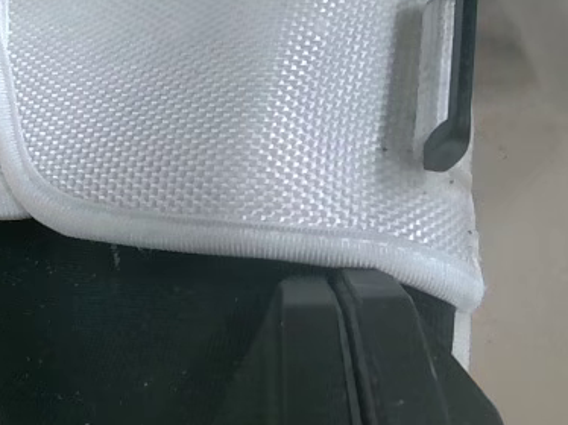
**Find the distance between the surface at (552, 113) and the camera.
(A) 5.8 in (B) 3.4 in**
A

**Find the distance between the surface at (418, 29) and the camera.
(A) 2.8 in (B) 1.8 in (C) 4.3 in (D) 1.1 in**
C

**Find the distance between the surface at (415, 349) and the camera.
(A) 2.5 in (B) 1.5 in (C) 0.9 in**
A

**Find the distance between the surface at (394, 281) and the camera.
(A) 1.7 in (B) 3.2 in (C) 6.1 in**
B

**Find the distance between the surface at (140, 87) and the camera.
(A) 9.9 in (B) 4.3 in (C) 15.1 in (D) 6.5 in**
B

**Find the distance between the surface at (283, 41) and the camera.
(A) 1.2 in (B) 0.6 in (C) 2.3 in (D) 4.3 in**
D

